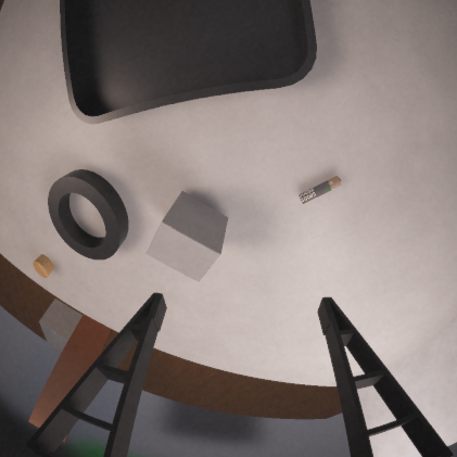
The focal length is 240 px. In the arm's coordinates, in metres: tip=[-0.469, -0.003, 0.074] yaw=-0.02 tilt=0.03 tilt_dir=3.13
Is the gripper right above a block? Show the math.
Block: pixel (189, 237)
Where the gripper would land: (248, 196)
Error right in the image ≈ -0.047 m
Error up in the image ≈ -0.010 m
Image right, in the arm's axes = (cos(yaw), sin(yaw)) = (cos(-0.02), sin(-0.02)) = (1.000, -0.020)
Image up, in the arm's axes = (-sin(yaw), cos(yaw)) = (0.020, 1.000)
Move = error right × image right + error up × image up = -0.047 × (1.000, -0.020) + (-0.010) × (0.020, 1.000) = (-0.047, -0.009) m
New position = tip + move = (-0.469, -0.003) + (-0.047, -0.009) = (-0.516, -0.012) m
Distance to move = √((-0.047)² + (-0.009)²) = 0.048 m
Lined up (within 0.02 m)? 0.048 ≥ 0.02, so no
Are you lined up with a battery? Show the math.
Battery: pixel (320, 189)
Where the gripper would land: (248, 196)
Error right in the image ≈ 0.070 m
Error up in the image ≈ 0.014 m
Image right, in the arm's axes = (cos(yaw), sin(yaw)) = (cos(-0.02), sin(-0.02)) = (1.000, -0.020)
Image up, in the arm's axes = (-sin(yaw), cos(yaw)) = (0.020, 1.000)
Move = error right × image right + error up × image up = 0.070 × (1.000, -0.020) + 0.014 × (0.020, 1.000) = (0.070, 0.013) m
New position = tip + move = (-0.469, -0.003) + (0.070, 0.013) = (-0.399, 0.010) m
Distance to move = √(0.070² + 0.013²) = 0.071 m
Lined up (within 0.02 m)? 0.071 ≥ 0.02, so no
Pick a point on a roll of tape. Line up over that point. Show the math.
Roll of tape: pixel (104, 204)
Where the gripper would land: (248, 196)
Error right in the image ≈ -0.154 m
Error up in the image ≈ -0.004 m
Image right, in the arm's axes = (cos(yaw), sin(yaw)) = (cos(-0.02), sin(-0.02)) = (1.000, -0.020)
Image up, in the arm's axes = (-sin(yaw), cos(yaw)) = (0.020, 1.000)
Move = error right × image right + error up × image up = -0.154 × (1.000, -0.020) + (-0.004) × (0.020, 1.000) = (-0.154, -0.001) m
New position = tip + move = (-0.469, -0.003) + (-0.154, -0.001) = (-0.623, -0.004) m
Distance to move = √((-0.154)² + (-0.001)²) = 0.154 m
Lined up already (within 0.02 m)? 0.154 ≥ 0.02, so no
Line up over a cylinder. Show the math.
Cylinder: pixel (43, 266)
Where the gripper would land: (248, 196)
Error right in the image ≈ -0.340 m
Error up in the image ≈ -0.131 m
Image right, in the arm's axes = (cos(yaw), sin(yaw)) = (cos(-0.02), sin(-0.02)) = (1.000, -0.020)
Image up, in the arm's axes = (-sin(yaw), cos(yaw)) = (0.020, 1.000)
Move = error right × image right + error up × image up = -0.340 × (1.000, -0.020) + (-0.131) × (0.020, 1.000) = (-0.343, -0.124) m
New position = tip + move = (-0.469, -0.003) + (-0.343, -0.124) = (-0.812, -0.127) m
Distance to move = √((-0.343)² + (-0.124)²) = 0.365 m
Lined up already (within 0.02 m)? 0.365 ≥ 0.02, so no
